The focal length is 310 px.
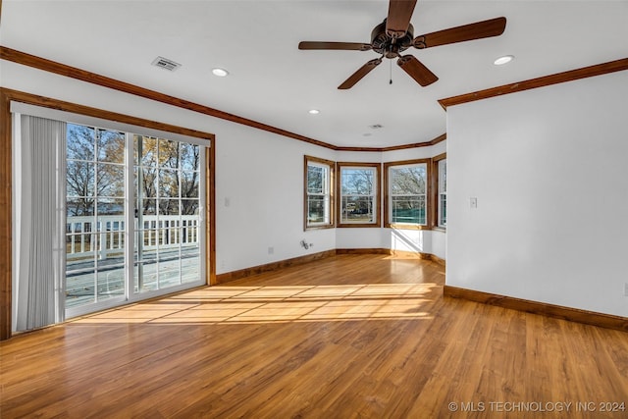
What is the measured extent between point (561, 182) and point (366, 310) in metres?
2.45

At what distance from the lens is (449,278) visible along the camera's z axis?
4.02 m

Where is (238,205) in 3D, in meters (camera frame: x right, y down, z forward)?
(-1.18, -0.06, 4.88)

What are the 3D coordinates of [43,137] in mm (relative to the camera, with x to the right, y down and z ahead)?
(-2555, -677, 2939)

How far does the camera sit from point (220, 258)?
4598 mm

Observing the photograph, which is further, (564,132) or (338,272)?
(338,272)

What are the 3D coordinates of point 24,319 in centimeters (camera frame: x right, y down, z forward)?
(-267, 101, 286)

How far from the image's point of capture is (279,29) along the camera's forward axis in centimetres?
239

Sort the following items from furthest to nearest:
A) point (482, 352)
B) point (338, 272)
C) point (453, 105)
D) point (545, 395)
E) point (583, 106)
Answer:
point (338, 272) > point (453, 105) > point (583, 106) > point (482, 352) > point (545, 395)

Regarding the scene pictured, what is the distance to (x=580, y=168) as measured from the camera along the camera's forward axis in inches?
123

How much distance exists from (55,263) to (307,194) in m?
4.23

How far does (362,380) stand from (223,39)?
282 cm

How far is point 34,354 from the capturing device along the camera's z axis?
249 centimetres

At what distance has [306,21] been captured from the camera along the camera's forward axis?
227 cm

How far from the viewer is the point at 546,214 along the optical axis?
3.31 m

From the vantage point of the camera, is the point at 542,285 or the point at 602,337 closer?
the point at 602,337

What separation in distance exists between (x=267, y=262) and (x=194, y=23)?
12.7 feet

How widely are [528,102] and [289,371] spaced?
11.9 ft

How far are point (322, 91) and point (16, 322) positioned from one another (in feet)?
12.5

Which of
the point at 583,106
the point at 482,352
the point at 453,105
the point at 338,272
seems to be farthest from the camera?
the point at 338,272

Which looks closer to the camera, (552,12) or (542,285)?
(552,12)

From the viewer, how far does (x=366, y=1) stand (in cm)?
205

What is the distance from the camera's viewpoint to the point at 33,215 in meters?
2.89
